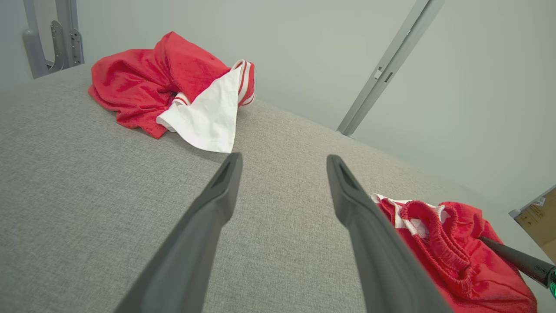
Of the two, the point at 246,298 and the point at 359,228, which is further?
the point at 246,298

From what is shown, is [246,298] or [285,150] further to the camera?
[285,150]

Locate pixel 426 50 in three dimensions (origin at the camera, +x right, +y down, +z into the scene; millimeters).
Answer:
(430, -291, 597)

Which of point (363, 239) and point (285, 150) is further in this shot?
point (285, 150)

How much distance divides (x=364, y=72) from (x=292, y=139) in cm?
44.4

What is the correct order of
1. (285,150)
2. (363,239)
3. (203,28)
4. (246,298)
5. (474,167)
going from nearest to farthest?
(363,239) → (246,298) → (285,150) → (203,28) → (474,167)

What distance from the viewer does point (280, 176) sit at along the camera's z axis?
0.26 metres

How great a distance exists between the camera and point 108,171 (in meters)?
0.18

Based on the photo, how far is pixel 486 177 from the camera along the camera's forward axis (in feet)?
2.61

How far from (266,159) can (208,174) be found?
7.9 cm

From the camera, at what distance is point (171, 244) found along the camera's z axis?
63 mm

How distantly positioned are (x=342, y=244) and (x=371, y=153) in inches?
9.93

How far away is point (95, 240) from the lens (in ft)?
0.48

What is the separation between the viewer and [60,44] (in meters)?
0.58

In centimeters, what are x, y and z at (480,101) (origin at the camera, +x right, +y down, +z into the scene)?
(64.9, -15.9, 65.0)

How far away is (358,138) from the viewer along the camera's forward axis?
2.557 feet

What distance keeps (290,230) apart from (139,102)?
0.22 metres

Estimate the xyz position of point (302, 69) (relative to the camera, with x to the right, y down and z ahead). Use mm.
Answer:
(74, -243, 629)

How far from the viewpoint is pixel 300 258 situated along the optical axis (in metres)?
0.19

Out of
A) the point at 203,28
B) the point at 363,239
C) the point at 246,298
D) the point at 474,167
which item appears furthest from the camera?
the point at 474,167

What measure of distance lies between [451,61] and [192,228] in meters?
0.81

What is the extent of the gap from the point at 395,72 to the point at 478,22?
0.768 feet

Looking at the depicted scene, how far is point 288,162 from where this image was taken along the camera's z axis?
0.29m
